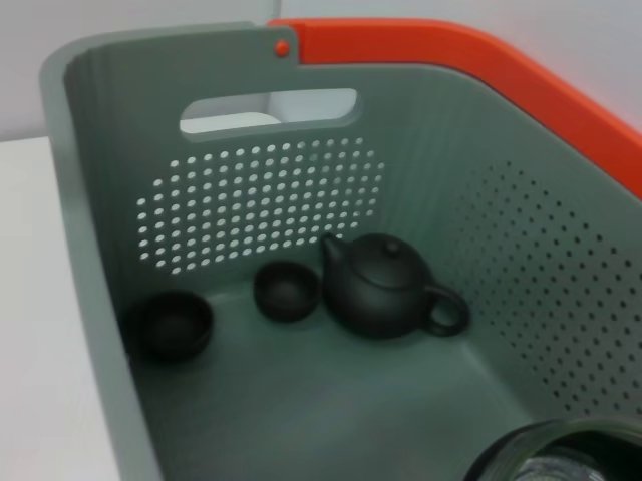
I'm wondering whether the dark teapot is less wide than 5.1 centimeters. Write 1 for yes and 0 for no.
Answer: 0
